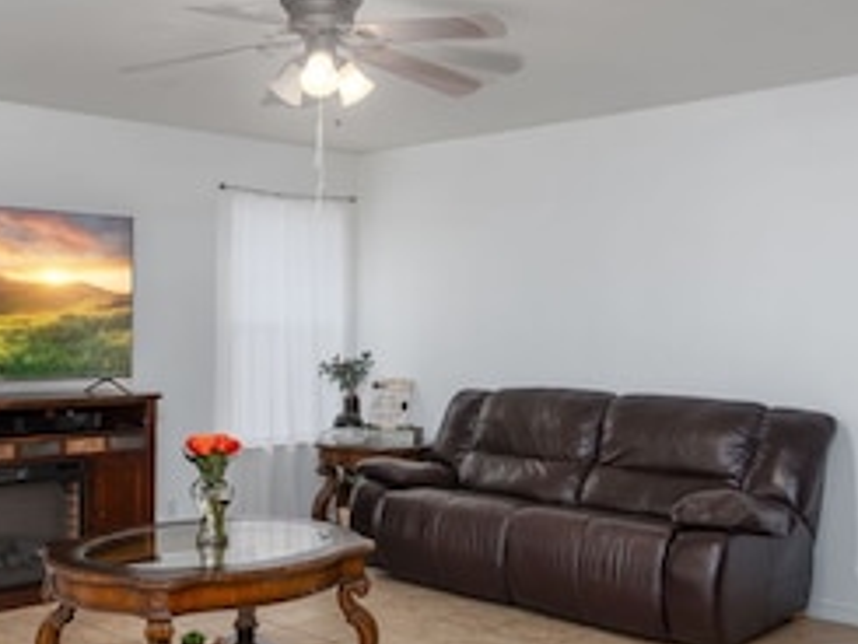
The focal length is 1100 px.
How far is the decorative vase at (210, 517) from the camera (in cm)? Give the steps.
Edge pixels: (213, 481), (215, 555)
Physical size ≈ 27.2 cm
Size in the image = √((215 − 213)² + (555 − 481)²) = 74 px
Distance = focal length × physical size ÷ size in the image = 1100 × 27.2 ÷ 74 = 404.3 cm
